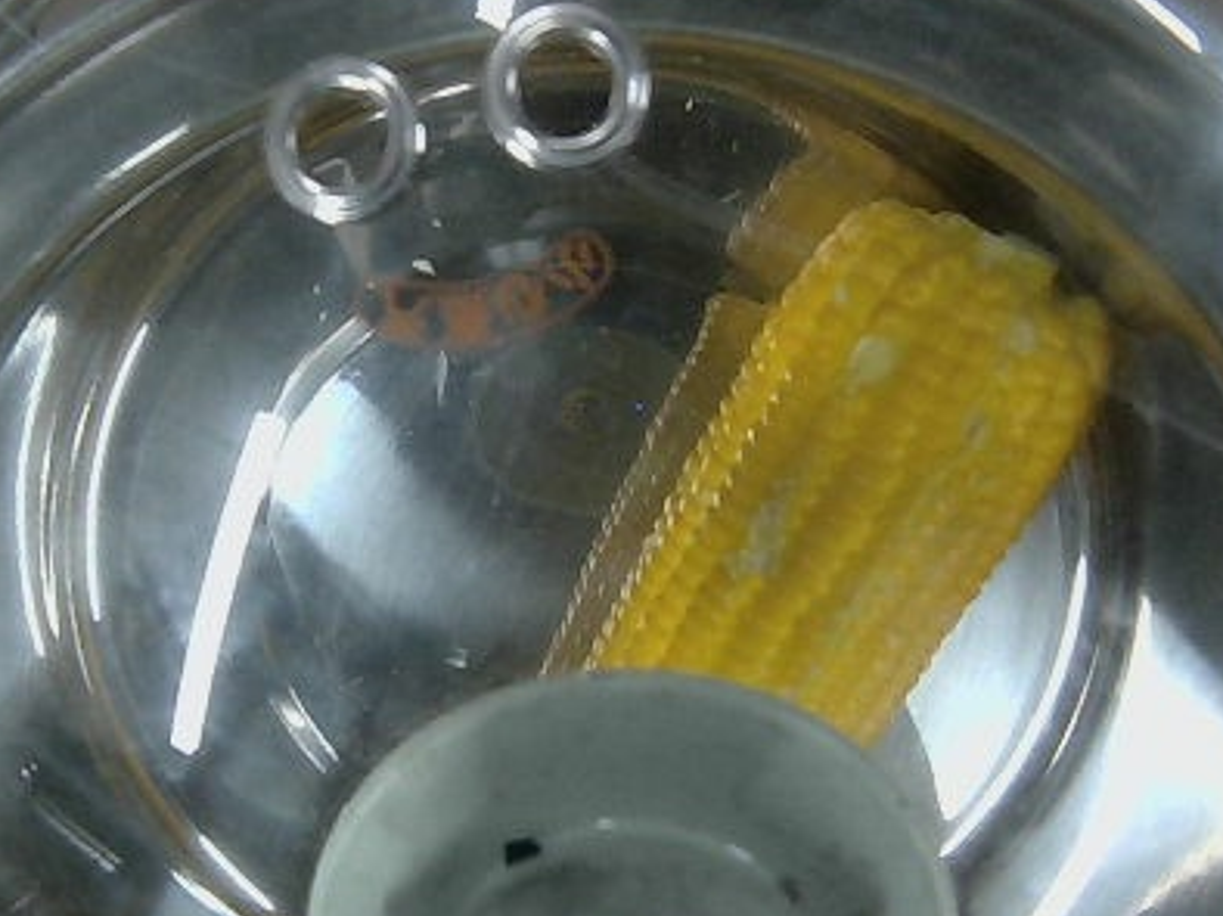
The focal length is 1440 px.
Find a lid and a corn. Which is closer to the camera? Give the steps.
Lid: pixel (82, 470), depth ~ 25.6 cm
Corn: pixel (858, 501), depth ~ 22.1 cm
Comparison: 22.1 < 25.6
Closer to the camera: corn
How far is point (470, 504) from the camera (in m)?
0.29
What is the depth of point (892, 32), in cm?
19.4
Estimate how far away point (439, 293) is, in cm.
27.3
